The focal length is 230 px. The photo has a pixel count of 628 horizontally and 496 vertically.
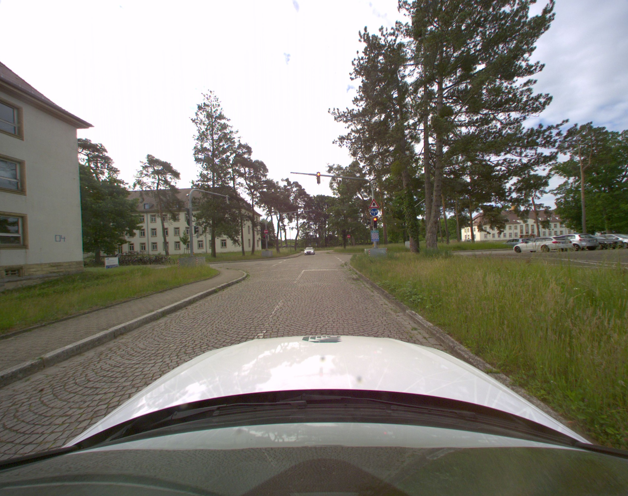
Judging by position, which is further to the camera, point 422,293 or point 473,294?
point 422,293

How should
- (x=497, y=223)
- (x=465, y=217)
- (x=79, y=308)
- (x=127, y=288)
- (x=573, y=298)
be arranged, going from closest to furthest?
1. (x=573, y=298)
2. (x=79, y=308)
3. (x=127, y=288)
4. (x=497, y=223)
5. (x=465, y=217)

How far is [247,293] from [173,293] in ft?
8.47

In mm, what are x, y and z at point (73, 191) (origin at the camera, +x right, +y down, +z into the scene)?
(-19129, -4265, 18313)

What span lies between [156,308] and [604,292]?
30.0 ft

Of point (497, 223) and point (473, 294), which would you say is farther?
point (497, 223)

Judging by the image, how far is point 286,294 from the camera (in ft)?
24.3

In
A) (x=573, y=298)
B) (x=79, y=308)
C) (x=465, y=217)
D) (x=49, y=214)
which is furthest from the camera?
(x=465, y=217)

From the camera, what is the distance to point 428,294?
5.26 meters

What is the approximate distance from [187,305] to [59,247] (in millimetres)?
18081

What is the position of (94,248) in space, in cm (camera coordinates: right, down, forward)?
(-2828, 20, 2967)

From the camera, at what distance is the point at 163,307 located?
21.1ft

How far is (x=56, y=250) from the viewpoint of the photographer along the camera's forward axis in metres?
16.9

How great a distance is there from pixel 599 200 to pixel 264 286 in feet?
281

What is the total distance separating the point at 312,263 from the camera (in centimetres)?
2010

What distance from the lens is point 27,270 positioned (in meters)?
15.2

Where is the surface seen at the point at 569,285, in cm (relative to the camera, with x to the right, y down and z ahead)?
(418, 64, 392)

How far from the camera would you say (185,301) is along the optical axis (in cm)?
714

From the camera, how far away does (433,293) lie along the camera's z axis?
17.6 ft

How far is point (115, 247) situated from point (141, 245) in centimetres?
3291

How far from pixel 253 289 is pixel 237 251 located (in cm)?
5289

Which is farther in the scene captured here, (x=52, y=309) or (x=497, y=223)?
(x=497, y=223)

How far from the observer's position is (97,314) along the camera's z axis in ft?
18.9
